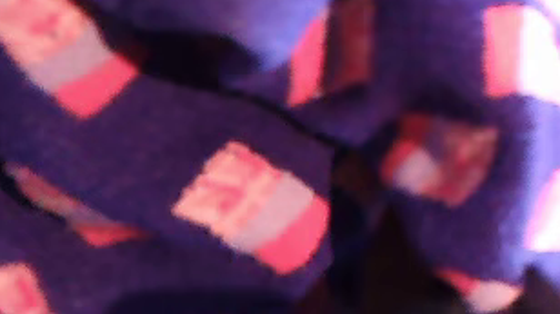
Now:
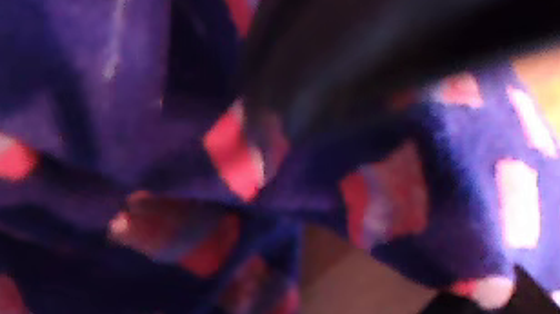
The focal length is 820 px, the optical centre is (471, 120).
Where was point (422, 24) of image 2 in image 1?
moved
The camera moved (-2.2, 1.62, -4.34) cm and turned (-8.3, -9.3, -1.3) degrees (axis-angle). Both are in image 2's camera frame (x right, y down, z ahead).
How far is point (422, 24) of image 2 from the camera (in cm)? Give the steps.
Same point in image 1: it moved, so can't triangulate
Estimated depth ≈ 8.2 cm
